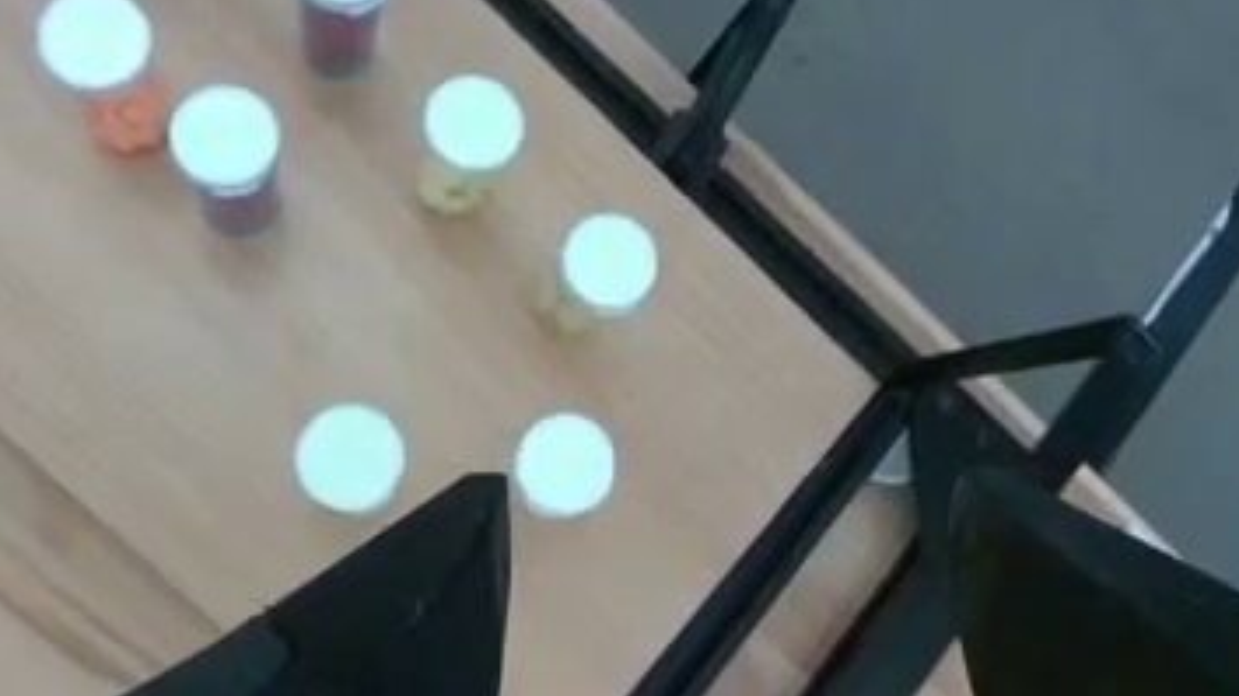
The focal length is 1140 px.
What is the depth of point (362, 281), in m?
0.348
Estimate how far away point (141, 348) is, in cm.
32.9
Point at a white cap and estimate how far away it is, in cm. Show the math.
Position in the image: (96, 29)
Edge pixels: (36, 38), (152, 38)
Apparent size = 152 - 36 = 116 px
Actual size: about 2.7 cm
Depth = focal length * actual size / apparent size = 1140 * 2.7 / 116 = 26.5 cm
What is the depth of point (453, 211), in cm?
35.6
